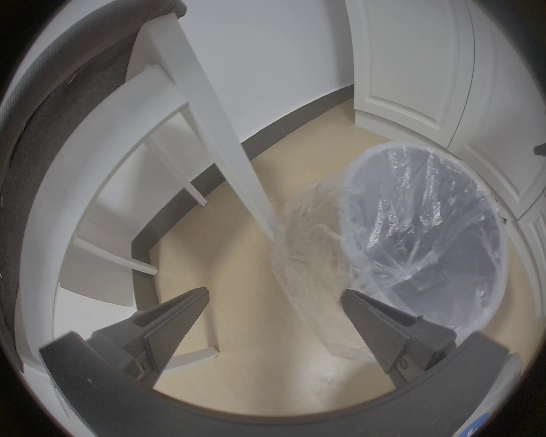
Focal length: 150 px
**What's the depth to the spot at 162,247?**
50.2 cm

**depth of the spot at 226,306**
33.3 cm

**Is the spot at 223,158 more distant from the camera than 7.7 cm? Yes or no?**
yes

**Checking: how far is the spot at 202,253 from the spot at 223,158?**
39.4 cm

